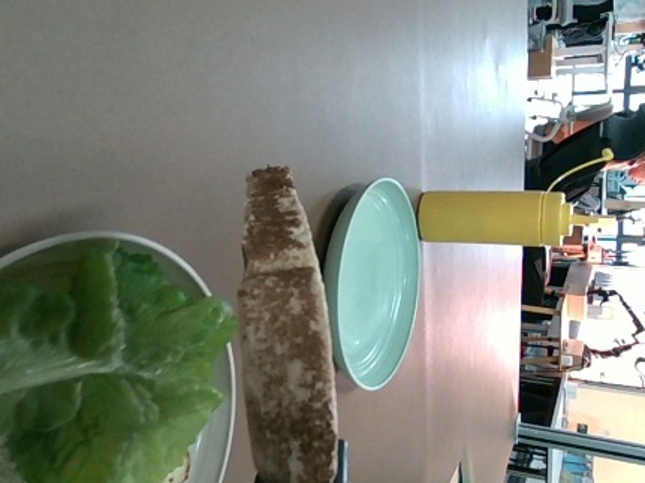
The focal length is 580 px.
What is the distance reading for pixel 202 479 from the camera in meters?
0.335

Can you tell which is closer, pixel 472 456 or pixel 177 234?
pixel 177 234

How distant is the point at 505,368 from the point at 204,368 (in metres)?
1.205

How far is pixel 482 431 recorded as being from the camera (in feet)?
3.777

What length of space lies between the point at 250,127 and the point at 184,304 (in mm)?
153

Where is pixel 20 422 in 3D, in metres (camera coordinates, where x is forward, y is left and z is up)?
(0.225, 0.117, -0.070)

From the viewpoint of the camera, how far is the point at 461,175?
0.917m

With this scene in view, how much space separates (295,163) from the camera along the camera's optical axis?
454mm

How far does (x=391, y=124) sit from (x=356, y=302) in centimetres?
20.4

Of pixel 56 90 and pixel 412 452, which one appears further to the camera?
pixel 412 452

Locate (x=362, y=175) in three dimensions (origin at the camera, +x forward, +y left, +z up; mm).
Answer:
(570, -40, 64)

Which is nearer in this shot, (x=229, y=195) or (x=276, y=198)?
(x=276, y=198)

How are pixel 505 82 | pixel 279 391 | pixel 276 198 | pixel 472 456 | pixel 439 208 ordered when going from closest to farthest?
pixel 279 391
pixel 276 198
pixel 439 208
pixel 472 456
pixel 505 82

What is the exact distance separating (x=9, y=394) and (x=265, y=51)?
28.2 cm

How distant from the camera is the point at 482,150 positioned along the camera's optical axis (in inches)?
41.16

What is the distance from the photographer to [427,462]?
806 mm

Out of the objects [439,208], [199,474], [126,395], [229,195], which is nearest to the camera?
[126,395]

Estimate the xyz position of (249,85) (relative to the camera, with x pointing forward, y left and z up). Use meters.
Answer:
(0.397, 0.049, 0.105)

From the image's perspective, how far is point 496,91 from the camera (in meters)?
1.136

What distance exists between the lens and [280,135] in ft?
1.425

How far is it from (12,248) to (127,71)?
0.359 feet

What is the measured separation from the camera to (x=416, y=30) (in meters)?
0.693

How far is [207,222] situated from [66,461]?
0.538ft
